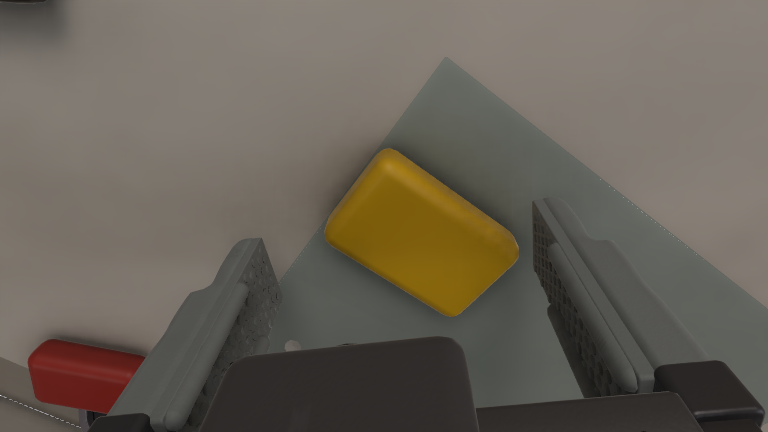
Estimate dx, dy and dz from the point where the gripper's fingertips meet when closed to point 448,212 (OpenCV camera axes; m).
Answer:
(0.019, -0.014, 0.003)

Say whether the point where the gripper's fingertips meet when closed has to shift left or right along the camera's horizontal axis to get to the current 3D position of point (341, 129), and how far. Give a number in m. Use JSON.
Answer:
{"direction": "left", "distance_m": 0.022}

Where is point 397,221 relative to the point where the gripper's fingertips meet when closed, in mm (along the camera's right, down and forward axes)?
(0, -11, 5)

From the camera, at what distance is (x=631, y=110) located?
0.525 feet

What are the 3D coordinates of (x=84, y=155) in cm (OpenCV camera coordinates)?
(-12.2, -2.5, 17.6)

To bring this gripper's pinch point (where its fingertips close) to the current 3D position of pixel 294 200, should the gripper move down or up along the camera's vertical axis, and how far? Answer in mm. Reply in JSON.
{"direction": "up", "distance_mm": 19}

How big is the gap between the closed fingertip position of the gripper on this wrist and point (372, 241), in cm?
1.4

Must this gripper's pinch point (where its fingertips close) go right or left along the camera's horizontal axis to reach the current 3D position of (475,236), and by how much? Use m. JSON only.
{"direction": "right", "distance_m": 0.030}

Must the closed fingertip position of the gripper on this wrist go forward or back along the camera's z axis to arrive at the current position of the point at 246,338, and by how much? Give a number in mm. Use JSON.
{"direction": "back", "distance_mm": 24}

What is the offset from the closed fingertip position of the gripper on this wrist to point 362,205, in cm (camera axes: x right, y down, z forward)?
(-1.3, -1.7, 0.3)

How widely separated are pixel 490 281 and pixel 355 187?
0.066 m

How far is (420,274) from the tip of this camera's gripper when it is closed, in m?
0.021

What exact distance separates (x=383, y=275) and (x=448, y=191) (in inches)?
1.68

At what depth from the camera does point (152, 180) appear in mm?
180

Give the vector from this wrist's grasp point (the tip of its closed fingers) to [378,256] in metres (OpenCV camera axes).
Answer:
(-0.007, 0.003, 0.013)

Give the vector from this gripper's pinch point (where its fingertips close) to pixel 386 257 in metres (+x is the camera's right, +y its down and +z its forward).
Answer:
(-0.004, 0.003, 0.013)

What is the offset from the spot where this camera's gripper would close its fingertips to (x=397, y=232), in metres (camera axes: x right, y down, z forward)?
(0.000, -0.007, 0.007)

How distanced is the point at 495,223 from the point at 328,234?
67 mm

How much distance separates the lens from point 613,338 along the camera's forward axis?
3.51 inches

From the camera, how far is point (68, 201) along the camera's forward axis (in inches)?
7.34
